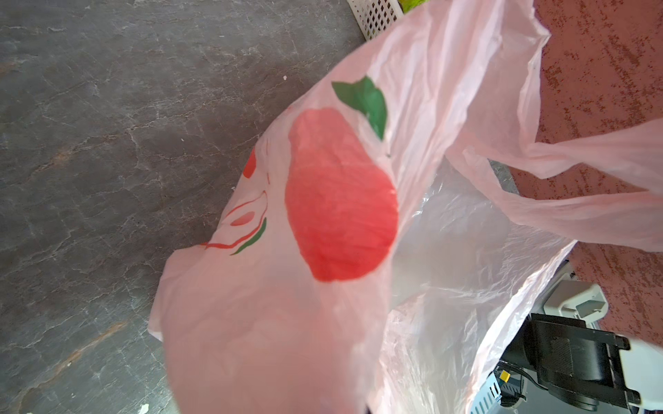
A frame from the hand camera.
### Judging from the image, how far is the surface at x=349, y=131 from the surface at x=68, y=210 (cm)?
about 31.3 cm

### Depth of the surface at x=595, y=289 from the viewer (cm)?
about 45.1 cm

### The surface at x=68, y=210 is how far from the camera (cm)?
about 22.9 cm

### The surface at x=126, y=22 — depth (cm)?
about 28.7 cm

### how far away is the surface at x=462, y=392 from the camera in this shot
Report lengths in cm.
about 16.4 cm

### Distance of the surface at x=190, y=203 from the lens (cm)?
about 27.1 cm

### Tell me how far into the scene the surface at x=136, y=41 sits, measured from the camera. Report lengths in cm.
about 28.6 cm

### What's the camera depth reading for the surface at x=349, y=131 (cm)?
about 5.9 cm

